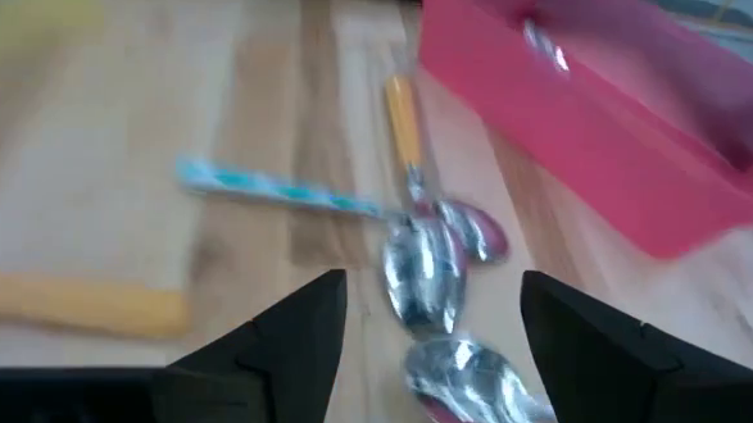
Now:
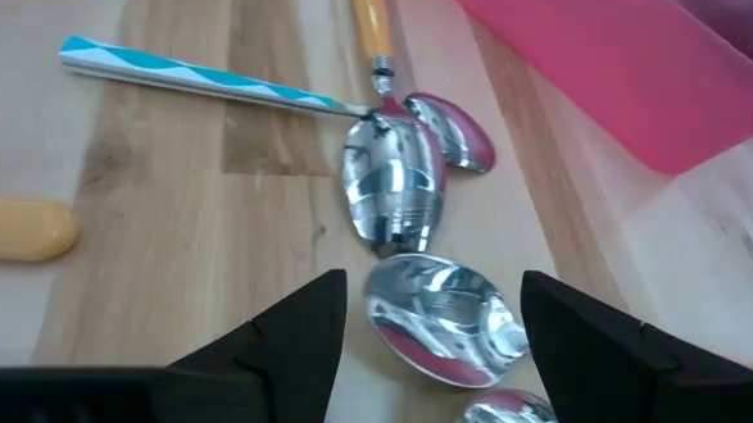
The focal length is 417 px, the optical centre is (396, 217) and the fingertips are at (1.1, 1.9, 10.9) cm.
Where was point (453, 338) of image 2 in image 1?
[476, 407]
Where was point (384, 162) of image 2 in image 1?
[416, 252]
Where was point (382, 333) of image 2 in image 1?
[421, 404]
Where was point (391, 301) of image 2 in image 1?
[428, 378]
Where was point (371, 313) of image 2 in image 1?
[411, 386]
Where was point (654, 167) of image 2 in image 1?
[649, 252]
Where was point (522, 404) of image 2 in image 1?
out of view
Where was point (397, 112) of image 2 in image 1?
[426, 215]
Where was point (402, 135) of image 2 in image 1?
[431, 233]
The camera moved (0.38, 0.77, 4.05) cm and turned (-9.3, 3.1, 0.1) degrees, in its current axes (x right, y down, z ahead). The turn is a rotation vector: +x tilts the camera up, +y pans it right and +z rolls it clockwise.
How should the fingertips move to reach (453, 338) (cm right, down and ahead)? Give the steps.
In image 1: (476, 407)
Lens distortion: small, but the point shifts too little to triangulate reliably
Depth by eye ≈ 12.7 cm
Right of the camera = (x - centre x) × depth / focal length = (453 - 396) × 12.7 / 417 = 1.7 cm
Down from the camera = (y - centre y) × depth / focal length = (338 - 217) × 12.7 / 417 = 3.7 cm
From the fingertips = (right, down, depth) - fingertips = (1.7, 3.7, 12.7) - (1.1, 1.9, 10.9) = (0.6, 1.8, 1.8) cm
Between the fingers? no
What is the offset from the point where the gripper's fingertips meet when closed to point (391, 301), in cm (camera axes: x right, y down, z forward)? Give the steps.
In image 1: (428, 378)
Lens distortion: small, but the point shifts too little to triangulate reliably
Depth by eye ≈ 12.4 cm
Right of the camera = (x - centre x) × depth / focal length = (391 - 396) × 12.4 / 417 = -0.1 cm
Down from the camera = (y - centre y) × depth / focal length = (301 - 217) × 12.4 / 417 = 2.5 cm
From the fingertips = (right, down, depth) - fingertips = (-0.1, 2.5, 12.4) - (1.1, 1.9, 10.9) = (-1.2, 0.6, 1.5) cm
Between the fingers? maybe
